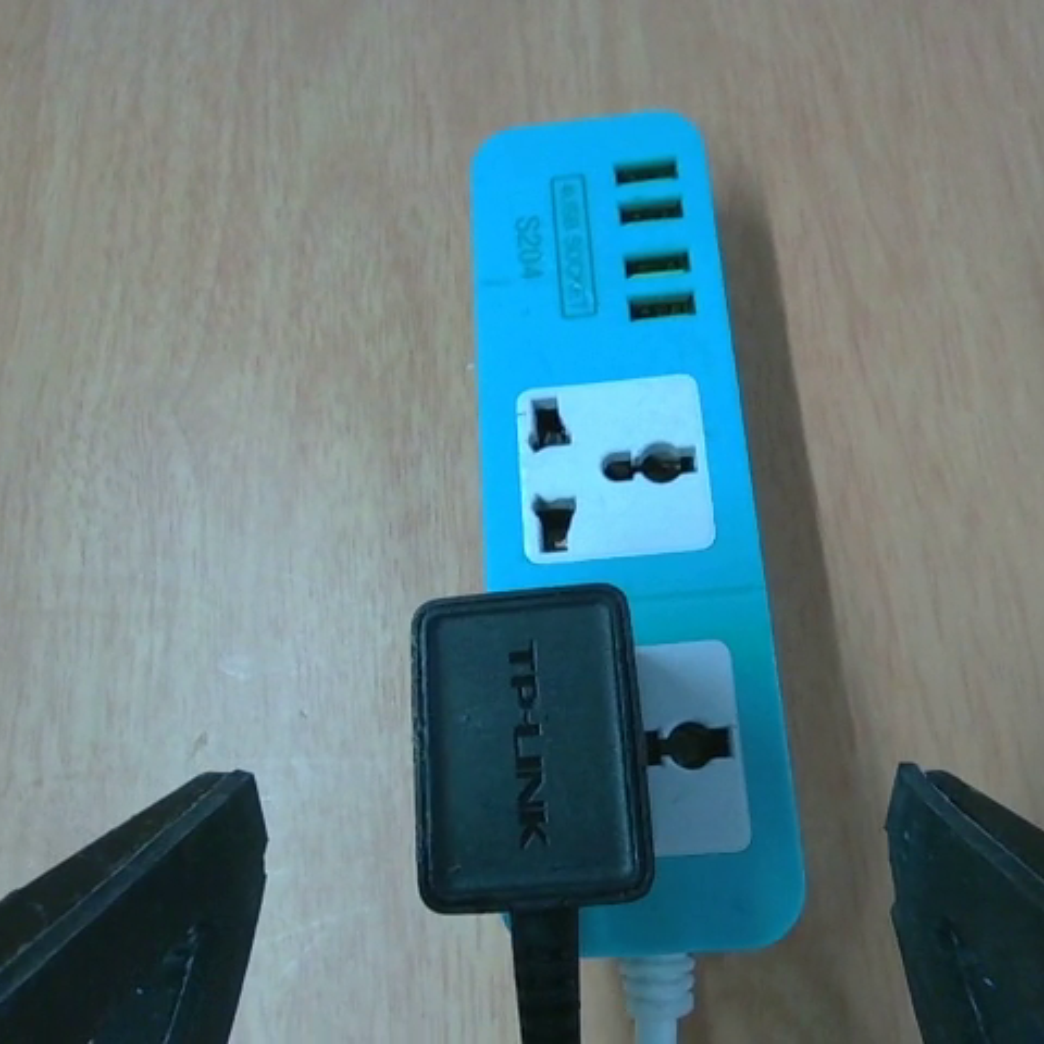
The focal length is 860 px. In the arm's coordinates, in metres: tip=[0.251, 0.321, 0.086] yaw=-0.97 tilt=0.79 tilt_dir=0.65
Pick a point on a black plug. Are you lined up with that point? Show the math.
Black plug: pixel (533, 814)
Spot straight below the gripper: (573, 818)
Gap right in the picture ≈ -0.004 m
Gap up in the picture ≈ 0.000 m
Picture right, in the arm's axes = (cos(yaw), sin(yaw)) = (cos(-0.97), sin(-0.97)) = (0.565, -0.825)
Picture up, in the arm's axes = (-sin(yaw), cos(yaw)) = (0.825, 0.565)
Move = gap right * picture right + gap up * picture up = -0.004 * (0.565, -0.825) + 0.000 * (0.825, 0.565) = (-0.002, 0.003) m
Goal = tip + move = (0.251, 0.321) + (-0.002, 0.003) = (0.249, 0.324) m
Length of the move = sqrt((-0.002)^2 + 0.003^2) = 0.004 m
Lined up (within 0.02 m)? 0.004 < 0.02, so yes
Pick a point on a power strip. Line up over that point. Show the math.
Power strip: pixel (610, 414)
Spot straight below the gripper: (573, 818)
Gap right in the picture ≈ 0.004 m
Gap up in the picture ≈ 0.070 m
Picture right, in the arm's axes = (cos(yaw), sin(yaw)) = (cos(-0.97), sin(-0.97)) = (0.565, -0.825)
Picture up, in the arm's axes = (-sin(yaw), cos(yaw)) = (0.825, 0.565)
Move = gap right * picture right + gap up * picture up = 0.004 * (0.565, -0.825) + 0.070 * (0.825, 0.565) = (0.060, 0.036) m
Goal = tip + move = (0.251, 0.321) + (0.060, 0.036) = (0.311, 0.357) m
Length of the move = sqrt(0.060^2 + 0.036^2) = 0.070 m
Lined up before moving (within 0.02 m)? 0.070 >= 0.02, so no
